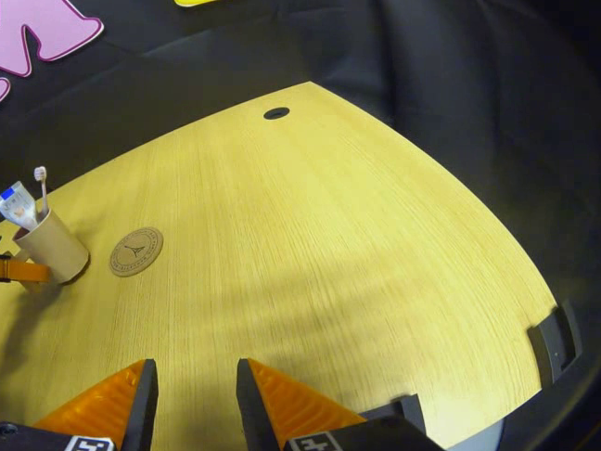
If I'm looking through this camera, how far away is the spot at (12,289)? About 13.8 inches.
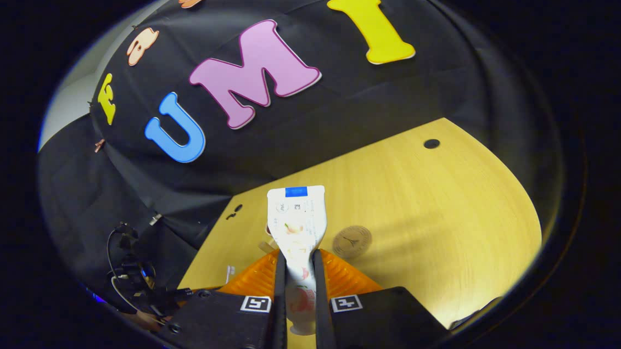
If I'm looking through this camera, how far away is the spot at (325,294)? About 2.9 inches.
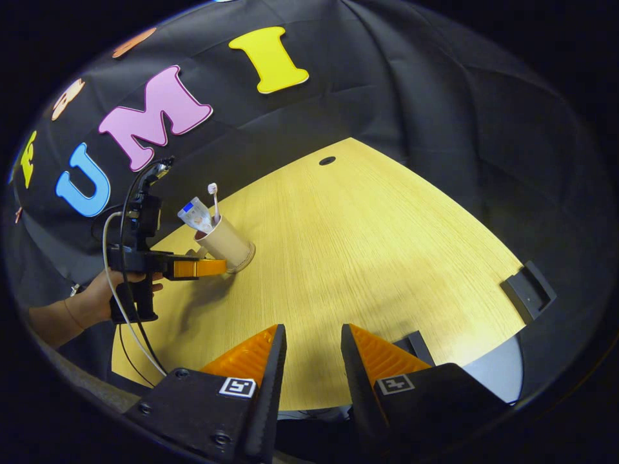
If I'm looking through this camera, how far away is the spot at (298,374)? About 7.6 inches.
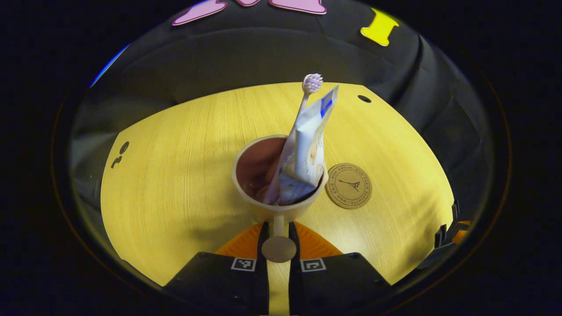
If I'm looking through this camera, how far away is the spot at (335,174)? About 9.2 inches.
